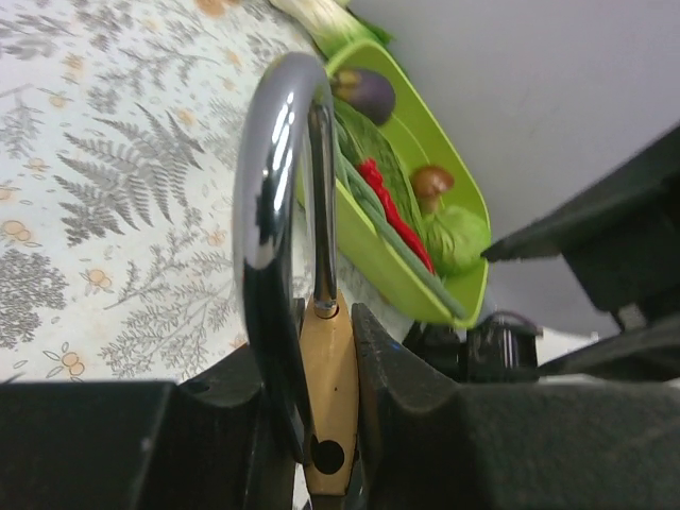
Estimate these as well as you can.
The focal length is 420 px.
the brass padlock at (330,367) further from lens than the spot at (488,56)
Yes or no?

no

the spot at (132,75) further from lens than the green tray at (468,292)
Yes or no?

no

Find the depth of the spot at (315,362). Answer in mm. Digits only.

103

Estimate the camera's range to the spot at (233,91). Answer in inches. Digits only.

17.8

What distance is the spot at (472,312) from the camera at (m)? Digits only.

0.545

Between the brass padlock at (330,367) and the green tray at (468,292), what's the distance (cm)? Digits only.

52.0

